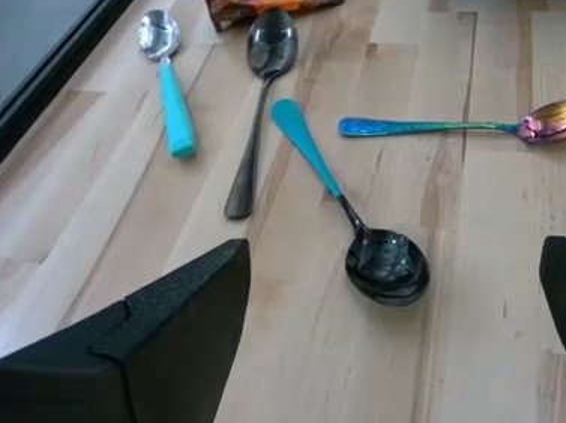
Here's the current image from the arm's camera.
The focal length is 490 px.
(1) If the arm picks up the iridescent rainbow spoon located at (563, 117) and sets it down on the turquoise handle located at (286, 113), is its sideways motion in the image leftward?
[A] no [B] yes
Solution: [B]
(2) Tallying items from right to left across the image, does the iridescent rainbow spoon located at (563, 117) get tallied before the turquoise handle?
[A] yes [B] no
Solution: [A]
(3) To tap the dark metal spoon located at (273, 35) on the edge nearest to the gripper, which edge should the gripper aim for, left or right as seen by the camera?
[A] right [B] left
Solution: [A]
